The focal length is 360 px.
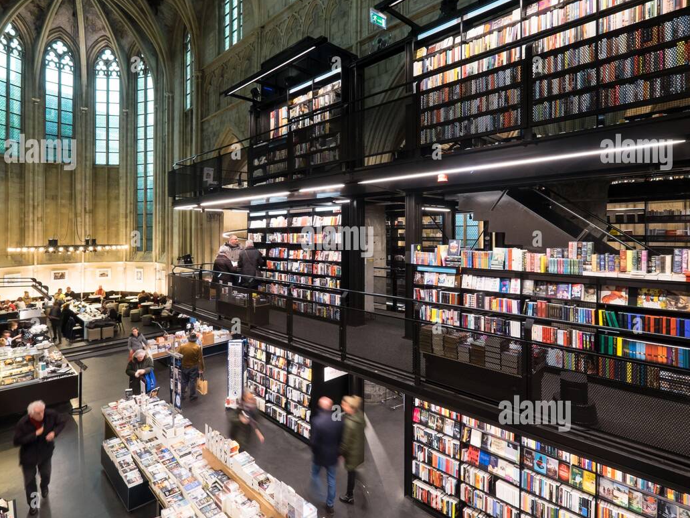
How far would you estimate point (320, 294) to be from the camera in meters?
8.04

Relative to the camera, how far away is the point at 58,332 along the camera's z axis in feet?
42.6

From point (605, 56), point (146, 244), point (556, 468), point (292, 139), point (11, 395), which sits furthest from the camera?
point (146, 244)

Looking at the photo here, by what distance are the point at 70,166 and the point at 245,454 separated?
2188 cm

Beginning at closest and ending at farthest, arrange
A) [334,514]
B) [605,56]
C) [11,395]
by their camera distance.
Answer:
[605,56] → [334,514] → [11,395]

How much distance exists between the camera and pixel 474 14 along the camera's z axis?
18.0ft

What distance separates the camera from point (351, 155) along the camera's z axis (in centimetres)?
535

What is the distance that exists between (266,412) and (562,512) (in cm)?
617

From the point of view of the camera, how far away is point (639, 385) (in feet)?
11.0

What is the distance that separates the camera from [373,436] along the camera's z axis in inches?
295

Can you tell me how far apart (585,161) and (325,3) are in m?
8.98

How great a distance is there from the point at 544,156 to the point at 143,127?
23309mm

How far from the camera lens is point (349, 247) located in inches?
285

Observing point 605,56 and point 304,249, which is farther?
point 304,249

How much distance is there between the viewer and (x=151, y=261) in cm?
2042

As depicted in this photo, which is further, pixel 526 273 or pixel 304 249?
pixel 304 249

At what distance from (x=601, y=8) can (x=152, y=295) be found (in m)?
19.4

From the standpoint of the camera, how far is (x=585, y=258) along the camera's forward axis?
172 inches

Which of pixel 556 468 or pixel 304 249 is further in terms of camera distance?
pixel 304 249

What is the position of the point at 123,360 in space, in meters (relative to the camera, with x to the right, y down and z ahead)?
(-7.41, 3.39, 11.92)

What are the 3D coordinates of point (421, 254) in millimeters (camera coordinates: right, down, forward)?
(1194, -63, 5788)

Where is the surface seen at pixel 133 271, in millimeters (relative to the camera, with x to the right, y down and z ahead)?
(-12110, 720, 20563)

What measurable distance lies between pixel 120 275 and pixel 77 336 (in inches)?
320
